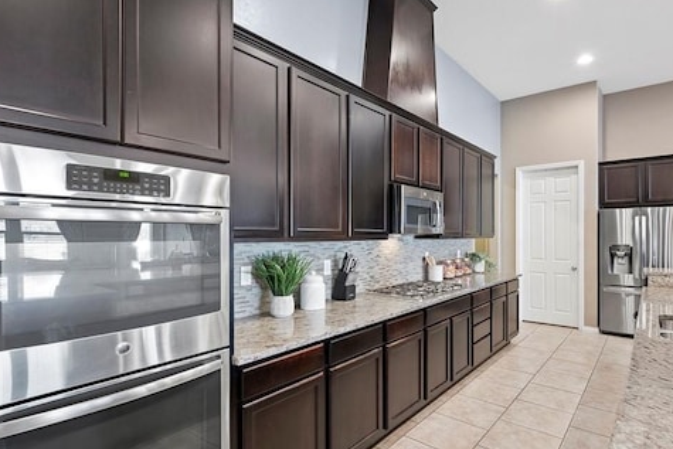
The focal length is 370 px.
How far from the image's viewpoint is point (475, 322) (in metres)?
3.52

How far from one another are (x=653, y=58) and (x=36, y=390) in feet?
20.7

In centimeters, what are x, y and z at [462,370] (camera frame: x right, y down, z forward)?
(119, 136, 332)

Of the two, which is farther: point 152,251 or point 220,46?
point 220,46

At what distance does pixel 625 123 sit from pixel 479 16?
3349 mm

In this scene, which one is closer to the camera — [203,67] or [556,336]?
[203,67]

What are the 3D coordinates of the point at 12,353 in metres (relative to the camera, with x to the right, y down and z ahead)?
(-0.89, 0.36, 1.09)

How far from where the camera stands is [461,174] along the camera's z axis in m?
4.15

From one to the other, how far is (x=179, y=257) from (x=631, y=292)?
554 centimetres

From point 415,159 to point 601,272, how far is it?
11.7 feet

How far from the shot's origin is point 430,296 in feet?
9.67

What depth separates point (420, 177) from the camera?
11.1ft

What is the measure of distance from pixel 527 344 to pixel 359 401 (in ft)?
10.7

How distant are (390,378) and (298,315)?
0.77 meters

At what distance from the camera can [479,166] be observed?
4.60 metres

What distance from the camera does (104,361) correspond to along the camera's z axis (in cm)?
124

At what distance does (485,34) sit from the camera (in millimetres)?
4028

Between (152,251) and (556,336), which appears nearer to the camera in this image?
(152,251)

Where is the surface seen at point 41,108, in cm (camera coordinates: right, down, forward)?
(-86, -34, 117)

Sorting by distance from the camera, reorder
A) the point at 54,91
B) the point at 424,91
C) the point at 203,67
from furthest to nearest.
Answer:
1. the point at 424,91
2. the point at 203,67
3. the point at 54,91

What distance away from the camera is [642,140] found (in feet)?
16.7

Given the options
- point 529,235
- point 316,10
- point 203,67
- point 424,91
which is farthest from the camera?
point 529,235

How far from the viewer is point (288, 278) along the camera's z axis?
226cm
